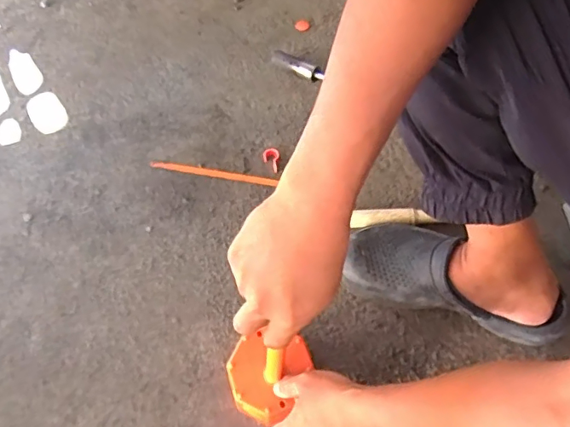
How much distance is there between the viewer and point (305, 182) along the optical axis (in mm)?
363

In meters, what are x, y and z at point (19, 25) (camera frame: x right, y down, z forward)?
(-0.573, -0.406, 1.040)

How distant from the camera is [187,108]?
2.993 feet

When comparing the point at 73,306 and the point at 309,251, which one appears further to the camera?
the point at 73,306

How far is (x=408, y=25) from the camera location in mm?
316

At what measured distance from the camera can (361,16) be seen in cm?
32.4

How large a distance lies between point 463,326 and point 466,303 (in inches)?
2.46

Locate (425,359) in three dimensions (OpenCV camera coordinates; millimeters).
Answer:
(178, 182, 676)

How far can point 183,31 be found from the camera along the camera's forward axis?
1028 millimetres

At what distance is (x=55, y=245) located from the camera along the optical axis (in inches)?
30.31

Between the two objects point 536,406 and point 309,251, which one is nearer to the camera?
point 536,406

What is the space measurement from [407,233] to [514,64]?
34.9cm

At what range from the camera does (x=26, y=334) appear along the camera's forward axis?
2.294 ft

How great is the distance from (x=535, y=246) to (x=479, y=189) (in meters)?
0.105

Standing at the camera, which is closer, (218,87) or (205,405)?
(205,405)

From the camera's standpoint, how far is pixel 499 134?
47.1 cm

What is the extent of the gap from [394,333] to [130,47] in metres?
0.741

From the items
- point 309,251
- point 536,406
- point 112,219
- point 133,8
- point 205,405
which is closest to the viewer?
point 536,406

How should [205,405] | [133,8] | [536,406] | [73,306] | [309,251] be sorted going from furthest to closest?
[133,8], [73,306], [205,405], [309,251], [536,406]

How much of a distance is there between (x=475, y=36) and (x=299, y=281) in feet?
0.787

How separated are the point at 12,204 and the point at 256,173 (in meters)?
0.394

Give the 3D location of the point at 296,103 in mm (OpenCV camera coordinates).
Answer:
(21, -202, 910)

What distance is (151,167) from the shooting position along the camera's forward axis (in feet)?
2.757
